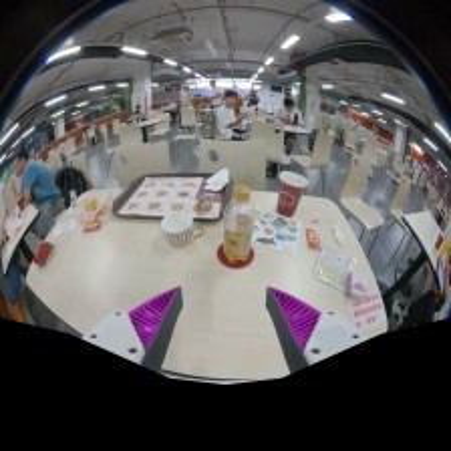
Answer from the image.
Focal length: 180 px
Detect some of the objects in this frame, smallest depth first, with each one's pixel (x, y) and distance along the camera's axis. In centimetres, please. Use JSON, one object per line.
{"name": "plastic bottle", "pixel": [238, 216], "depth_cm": 32.2}
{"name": "red round coaster", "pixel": [222, 258], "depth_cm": 41.4}
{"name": "red paper cup", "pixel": [292, 186], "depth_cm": 46.8}
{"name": "red sauce packet", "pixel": [313, 238], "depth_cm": 47.3}
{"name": "red sauce packet", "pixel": [93, 226], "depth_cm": 47.7}
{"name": "brown serving tray", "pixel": [224, 196], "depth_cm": 61.1}
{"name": "white crumpled napkin", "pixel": [220, 180], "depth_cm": 64.5}
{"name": "beige chair", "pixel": [133, 162], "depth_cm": 83.7}
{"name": "beige chair", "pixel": [244, 162], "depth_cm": 86.1}
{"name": "beige chair", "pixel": [351, 200], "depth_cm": 124.7}
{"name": "beige chair", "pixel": [270, 135], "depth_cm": 156.7}
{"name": "beige chair", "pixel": [321, 154], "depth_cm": 159.3}
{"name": "beige chair", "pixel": [127, 133], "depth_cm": 197.1}
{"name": "beige chair", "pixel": [349, 135], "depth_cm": 318.1}
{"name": "beige chair", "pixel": [162, 129], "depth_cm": 320.7}

